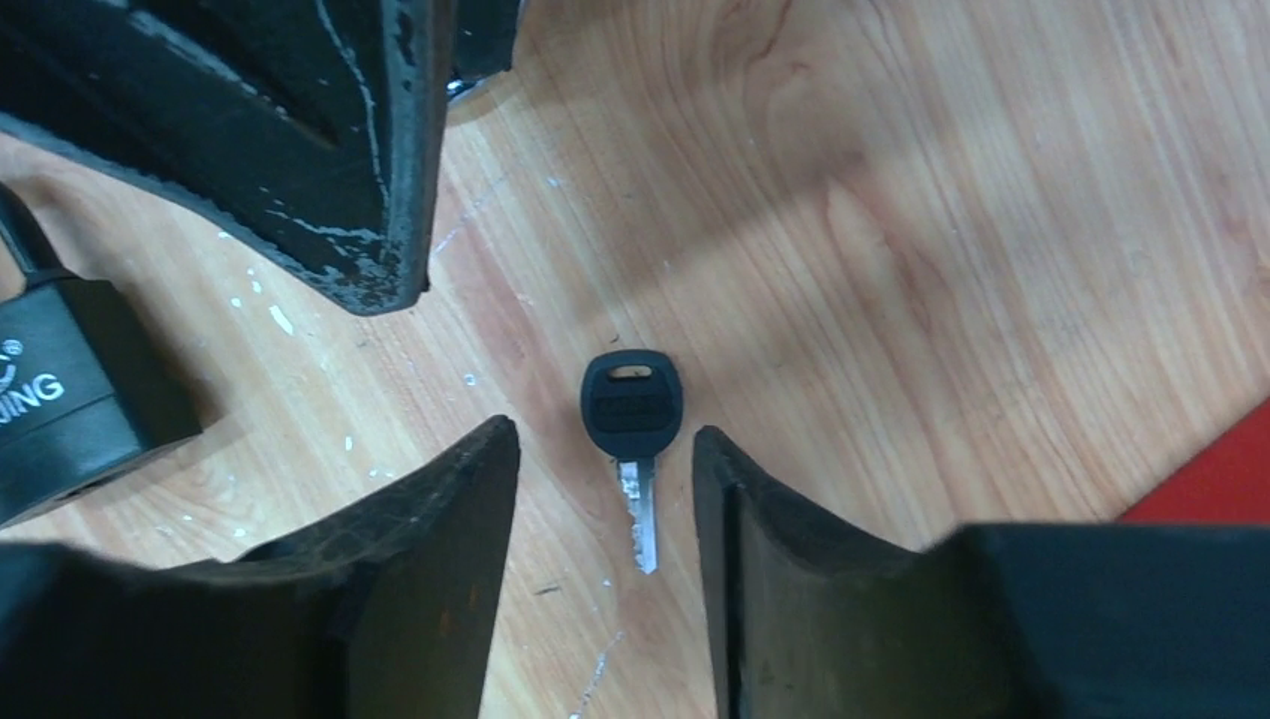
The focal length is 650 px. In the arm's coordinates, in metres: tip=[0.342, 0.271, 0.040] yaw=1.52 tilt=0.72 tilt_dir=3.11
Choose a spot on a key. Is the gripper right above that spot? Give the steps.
Key: pixel (632, 409)
Spot straight below the gripper: (608, 413)
Gap right in the image ≈ 0.006 m
Gap up in the image ≈ 0.001 m
Image right, in the arm's axes = (cos(yaw), sin(yaw)) = (cos(1.52), sin(1.52)) = (0.051, 0.999)
Image up, in the arm's axes = (-sin(yaw), cos(yaw)) = (-0.999, 0.051)
Move = gap right · image right + gap up · image up = 0.006 · (0.051, 0.999) + 0.001 · (-0.999, 0.051) = (-0.001, 0.006) m
Target = tip + move = (0.342, 0.271) + (-0.001, 0.006) = (0.341, 0.277) m
Distance to move = √((-0.001)² + 0.006²) = 0.006 m
Lined up (within 0.02 m)? 0.006 < 0.02, so yes
